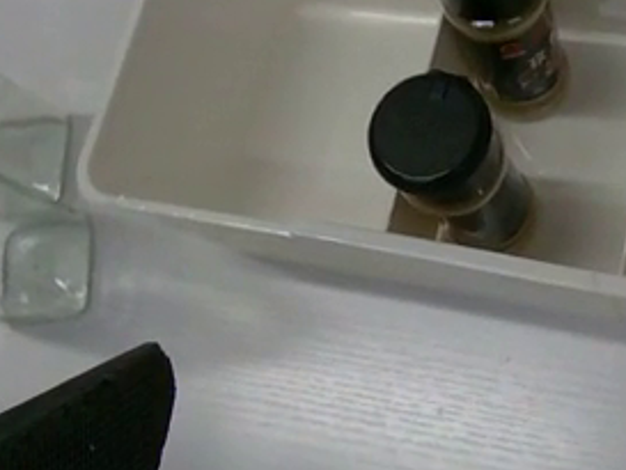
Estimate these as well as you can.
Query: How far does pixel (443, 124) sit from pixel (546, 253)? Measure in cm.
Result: About 11.0 cm apart.
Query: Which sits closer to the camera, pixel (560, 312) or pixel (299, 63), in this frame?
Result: Pixel (560, 312) is closer.
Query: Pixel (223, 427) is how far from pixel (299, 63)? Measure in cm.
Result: Around 17.3 cm.
